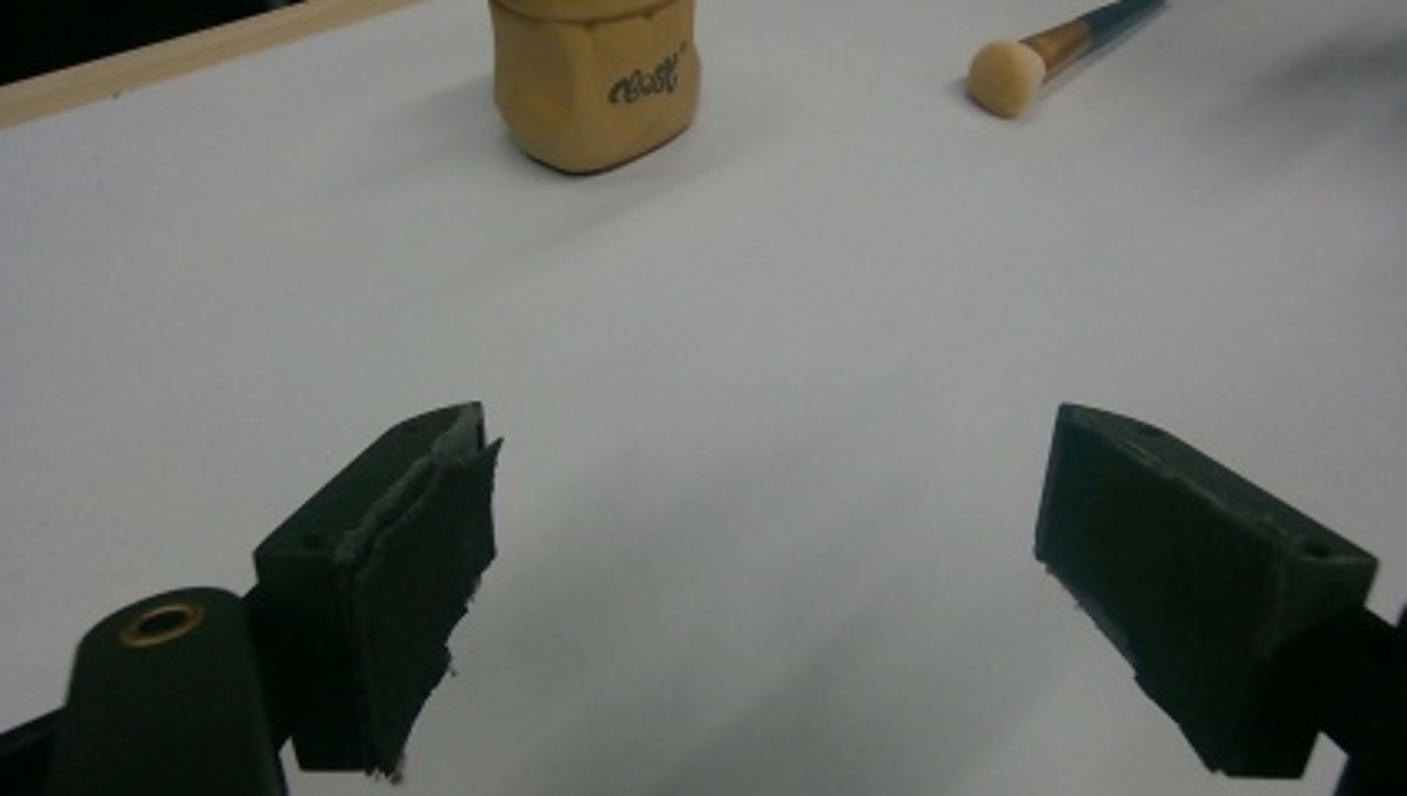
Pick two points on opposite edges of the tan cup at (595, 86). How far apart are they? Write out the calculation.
True size ≈ 8.0 cm
Edges: (496, 86), (698, 86)
Size in the image = 698 - 496 = 202 px
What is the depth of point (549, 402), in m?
0.220
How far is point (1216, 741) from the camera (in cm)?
7.1
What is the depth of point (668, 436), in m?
0.212
